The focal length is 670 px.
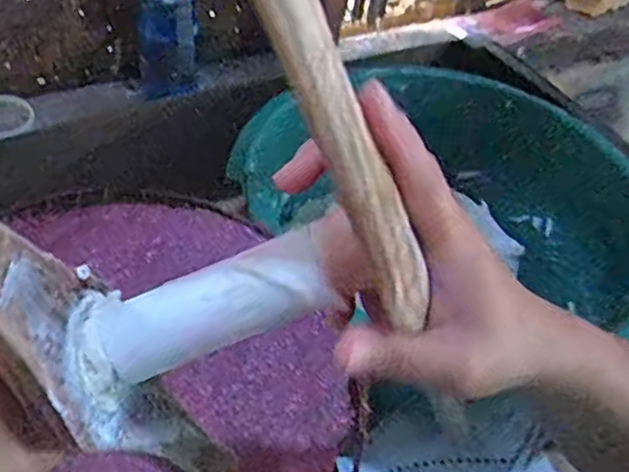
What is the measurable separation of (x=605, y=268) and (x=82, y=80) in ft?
2.267

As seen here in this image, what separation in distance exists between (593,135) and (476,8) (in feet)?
1.392

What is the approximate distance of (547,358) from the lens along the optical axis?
10.97 inches

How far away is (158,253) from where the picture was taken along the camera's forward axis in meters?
0.572

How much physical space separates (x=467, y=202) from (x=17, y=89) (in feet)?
1.961

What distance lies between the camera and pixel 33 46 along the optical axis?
0.815 metres

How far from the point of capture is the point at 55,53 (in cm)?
83.2

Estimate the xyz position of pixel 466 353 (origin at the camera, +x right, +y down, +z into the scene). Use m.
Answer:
(0.056, 0.044, 0.251)

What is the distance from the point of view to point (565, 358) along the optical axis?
11.40 inches

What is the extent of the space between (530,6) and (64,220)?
87.8 cm

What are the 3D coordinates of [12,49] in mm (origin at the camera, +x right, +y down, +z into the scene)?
(-371, -228, 808)

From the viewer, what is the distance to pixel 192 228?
58.5 centimetres

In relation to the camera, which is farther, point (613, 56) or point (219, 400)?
point (613, 56)

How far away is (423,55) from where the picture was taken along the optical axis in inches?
35.47

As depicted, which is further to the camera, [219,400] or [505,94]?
[505,94]

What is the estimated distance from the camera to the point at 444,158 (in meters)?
0.888

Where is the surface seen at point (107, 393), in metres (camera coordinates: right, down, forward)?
(-0.081, 0.061, 0.260)

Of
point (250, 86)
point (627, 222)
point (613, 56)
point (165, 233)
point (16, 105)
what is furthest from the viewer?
point (613, 56)

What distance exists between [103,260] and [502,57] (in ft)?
1.968

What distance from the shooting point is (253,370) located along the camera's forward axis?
50.2 centimetres

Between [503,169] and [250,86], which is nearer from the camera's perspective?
[503,169]

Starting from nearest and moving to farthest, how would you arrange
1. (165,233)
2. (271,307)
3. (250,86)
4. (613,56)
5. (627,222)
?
(271,307) < (165,233) < (627,222) < (250,86) < (613,56)

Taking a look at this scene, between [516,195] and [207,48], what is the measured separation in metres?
0.465
